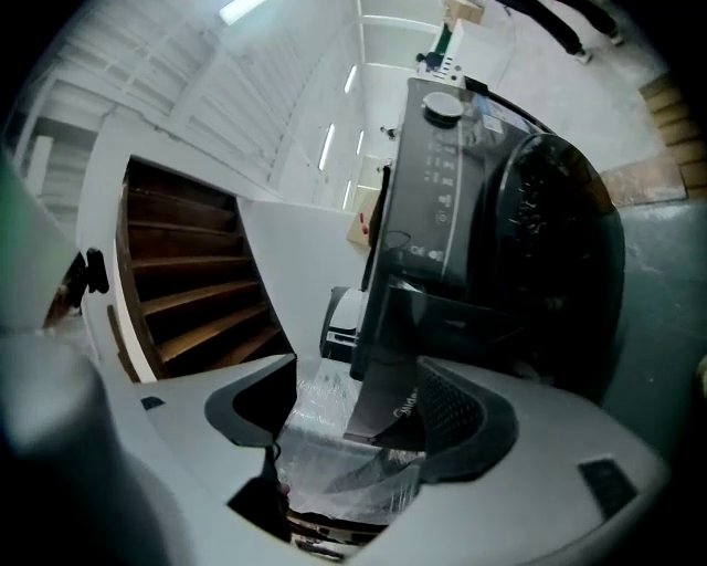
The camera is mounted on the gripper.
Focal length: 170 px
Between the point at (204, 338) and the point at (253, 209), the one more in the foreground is the point at (204, 338).
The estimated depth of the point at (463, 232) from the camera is 202 millimetres.
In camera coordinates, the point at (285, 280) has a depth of 1680 millimetres.
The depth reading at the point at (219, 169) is 1120 millimetres.
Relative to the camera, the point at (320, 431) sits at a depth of 383 millimetres.
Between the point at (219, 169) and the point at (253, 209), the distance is 575 millimetres.
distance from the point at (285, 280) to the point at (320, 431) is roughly 1506 millimetres
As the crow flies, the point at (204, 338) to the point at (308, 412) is 959 millimetres.
